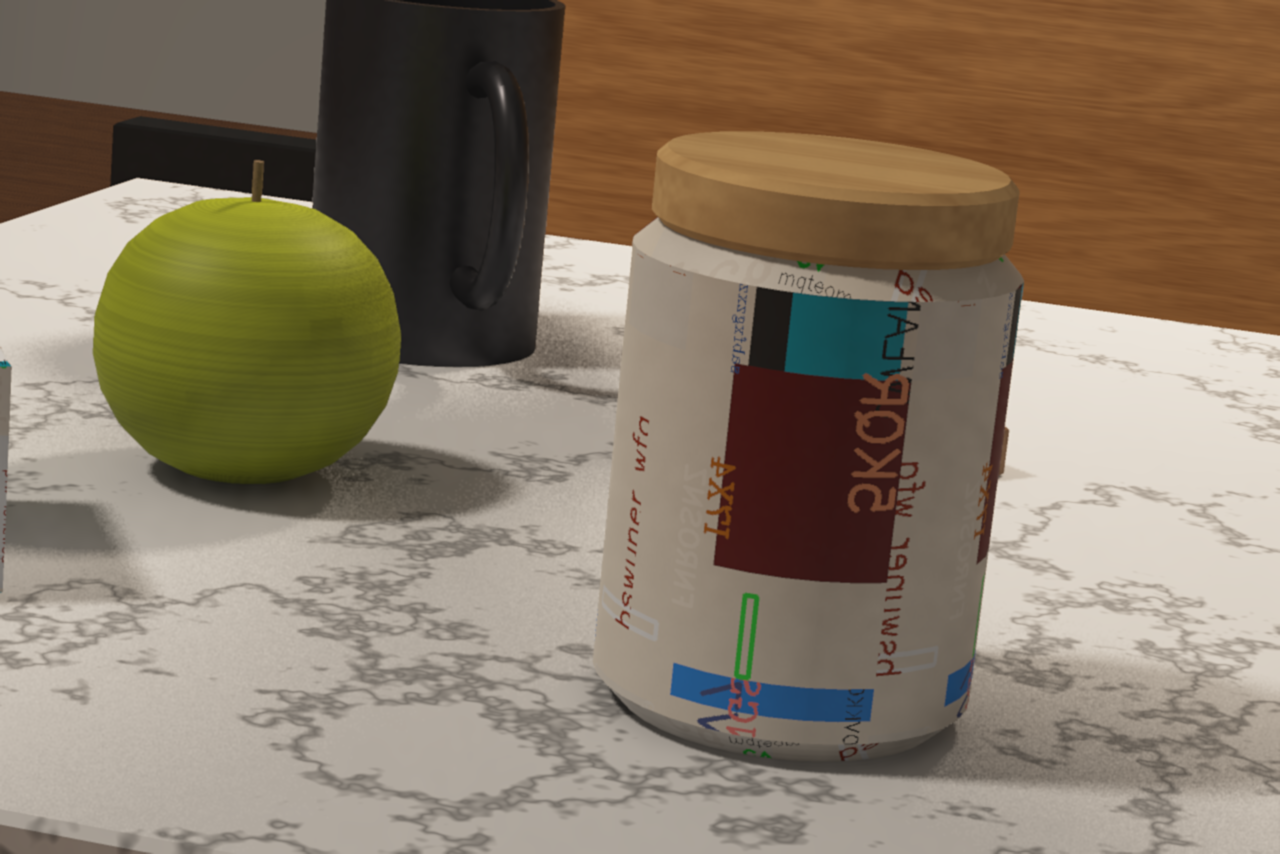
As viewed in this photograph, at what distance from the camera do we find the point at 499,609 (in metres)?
0.636

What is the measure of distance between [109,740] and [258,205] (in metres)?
0.200

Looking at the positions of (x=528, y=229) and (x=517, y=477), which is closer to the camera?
(x=517, y=477)

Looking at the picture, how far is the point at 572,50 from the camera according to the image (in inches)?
54.30

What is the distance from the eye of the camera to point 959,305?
0.540 meters

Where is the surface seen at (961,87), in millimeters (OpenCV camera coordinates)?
(154, -162, 1338)

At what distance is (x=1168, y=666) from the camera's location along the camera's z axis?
642 mm

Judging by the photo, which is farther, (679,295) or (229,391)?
(229,391)

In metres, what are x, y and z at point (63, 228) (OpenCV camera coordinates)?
(-0.208, -0.072, 1.013)

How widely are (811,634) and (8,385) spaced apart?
0.184m

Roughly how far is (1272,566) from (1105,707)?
0.139 metres

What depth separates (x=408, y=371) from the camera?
33.48 inches

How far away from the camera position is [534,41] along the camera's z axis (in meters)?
0.848

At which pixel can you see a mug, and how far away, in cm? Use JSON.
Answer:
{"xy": [444, 163], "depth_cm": 84.4}

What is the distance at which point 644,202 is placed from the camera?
138.7 cm

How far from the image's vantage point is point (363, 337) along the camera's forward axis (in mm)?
692

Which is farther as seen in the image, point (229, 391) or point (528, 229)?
point (528, 229)

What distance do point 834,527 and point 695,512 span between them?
0.091ft
